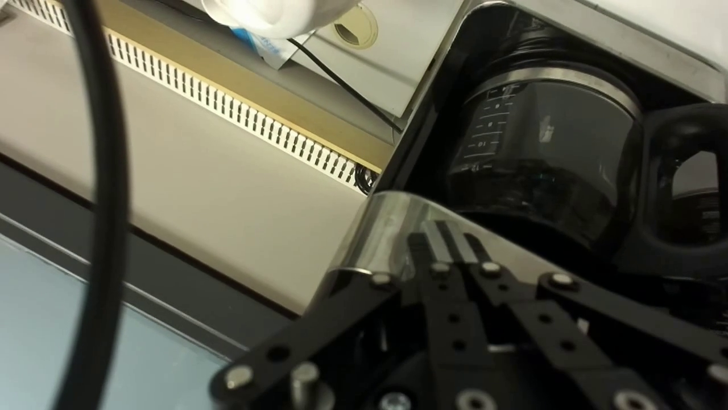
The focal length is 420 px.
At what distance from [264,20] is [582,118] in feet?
0.765

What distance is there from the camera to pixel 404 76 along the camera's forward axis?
0.573 m

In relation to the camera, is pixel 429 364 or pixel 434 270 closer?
pixel 429 364

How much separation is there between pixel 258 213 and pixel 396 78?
263mm

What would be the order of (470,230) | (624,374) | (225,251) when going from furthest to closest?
(225,251), (470,230), (624,374)

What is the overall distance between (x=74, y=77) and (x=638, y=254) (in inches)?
26.77

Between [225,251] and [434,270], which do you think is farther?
[225,251]

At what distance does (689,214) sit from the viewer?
236 mm

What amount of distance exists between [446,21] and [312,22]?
24.0cm

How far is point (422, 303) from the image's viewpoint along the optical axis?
4.46 inches

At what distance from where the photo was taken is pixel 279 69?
0.637 metres

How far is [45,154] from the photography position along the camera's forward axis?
519 mm

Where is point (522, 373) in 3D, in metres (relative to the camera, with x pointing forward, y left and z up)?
(0.090, -0.034, -0.036)

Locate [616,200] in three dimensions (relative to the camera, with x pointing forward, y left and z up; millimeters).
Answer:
(244, -146, 4)

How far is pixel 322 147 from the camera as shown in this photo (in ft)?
1.783

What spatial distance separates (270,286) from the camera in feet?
1.630

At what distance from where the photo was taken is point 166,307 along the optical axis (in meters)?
0.468

